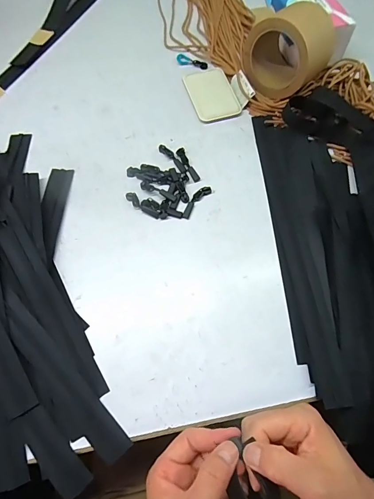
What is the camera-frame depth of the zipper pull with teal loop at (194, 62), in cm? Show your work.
Opposite edges: (176, 57), (207, 69)
Actual size parallel to the image plane ≈ 5.5 cm
Size in pixels = √((207 − 176)² + (69 − 57)²) = 33 px
Focal length ≈ 330 px
Depth = focal length × actual size ÷ size in pixels = 330 × 5.5 ÷ 33 = 55.0 cm
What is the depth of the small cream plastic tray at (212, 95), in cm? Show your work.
Opposite edges: (202, 71), (222, 119)
Actual size parallel to the image plane ≈ 8.3 cm
Size in pixels = √((222 − 202)² + (119 − 71)²) = 52 px
Depth = focal length × actual size ÷ size in pixels = 330 × 8.3 ÷ 52 = 52.7 cm
